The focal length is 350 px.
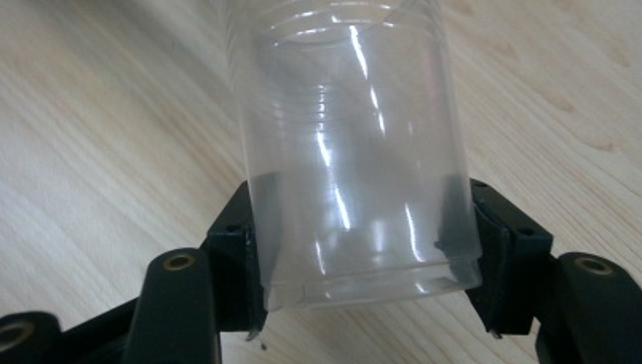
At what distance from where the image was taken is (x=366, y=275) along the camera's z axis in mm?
69

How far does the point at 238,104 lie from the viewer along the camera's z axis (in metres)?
0.085

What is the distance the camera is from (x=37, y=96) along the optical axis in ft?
0.505

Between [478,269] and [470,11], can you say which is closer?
[478,269]

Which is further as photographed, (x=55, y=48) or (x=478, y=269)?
(x=55, y=48)

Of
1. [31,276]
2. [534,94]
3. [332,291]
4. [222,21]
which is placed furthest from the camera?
[534,94]

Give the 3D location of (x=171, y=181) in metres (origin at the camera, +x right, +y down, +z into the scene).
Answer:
(-0.067, 0.000, 0.157)

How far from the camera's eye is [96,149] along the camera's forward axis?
154 mm

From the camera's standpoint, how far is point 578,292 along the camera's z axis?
5.8cm

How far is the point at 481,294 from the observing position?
7.9 centimetres

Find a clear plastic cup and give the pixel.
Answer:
(356,152)

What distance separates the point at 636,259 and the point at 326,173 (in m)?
0.217

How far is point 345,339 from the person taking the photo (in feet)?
0.510

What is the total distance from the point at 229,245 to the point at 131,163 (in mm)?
108

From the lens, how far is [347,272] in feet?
0.226

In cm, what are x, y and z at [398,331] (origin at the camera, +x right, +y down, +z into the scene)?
(3.6, 7.0, 16.0)

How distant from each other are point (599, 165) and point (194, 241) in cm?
22.7

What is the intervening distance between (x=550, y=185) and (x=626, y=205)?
5.1cm
